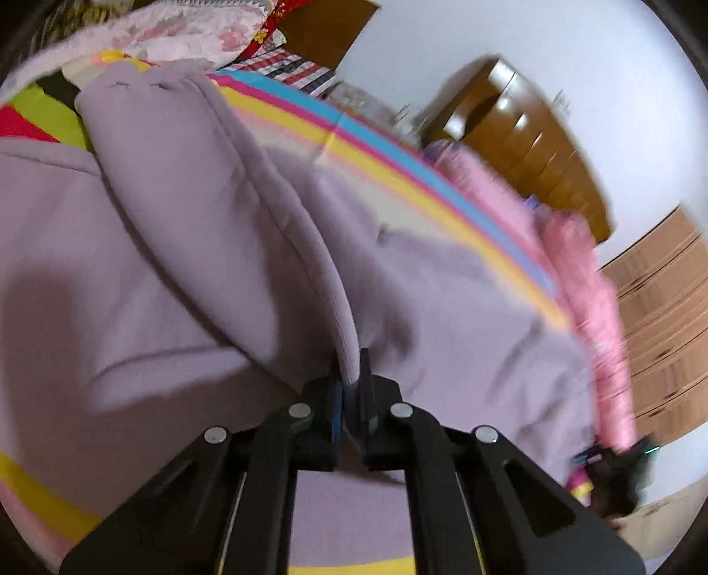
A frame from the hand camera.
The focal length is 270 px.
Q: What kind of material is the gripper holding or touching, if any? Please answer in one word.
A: Fabric
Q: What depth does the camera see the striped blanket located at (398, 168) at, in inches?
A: approx. 14.5 inches
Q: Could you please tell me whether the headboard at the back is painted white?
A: No, the headboard is brown.
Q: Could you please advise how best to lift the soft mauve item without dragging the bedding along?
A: Pinch a raised fold, lift gently.
